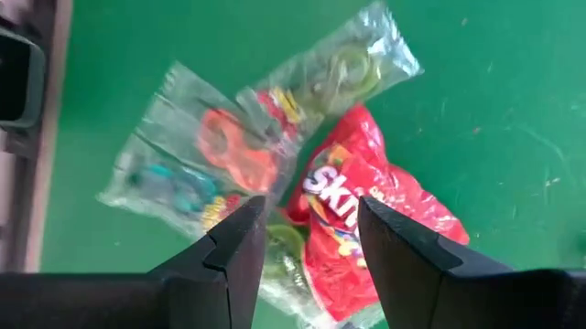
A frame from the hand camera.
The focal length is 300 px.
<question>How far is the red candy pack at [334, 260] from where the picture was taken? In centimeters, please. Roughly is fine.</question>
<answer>About 12 cm</answer>
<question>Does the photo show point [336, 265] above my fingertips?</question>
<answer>No</answer>
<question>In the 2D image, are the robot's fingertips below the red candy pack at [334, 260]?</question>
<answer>No</answer>
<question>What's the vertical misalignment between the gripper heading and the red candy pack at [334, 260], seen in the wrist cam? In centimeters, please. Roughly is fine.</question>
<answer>Down: 3 cm</answer>
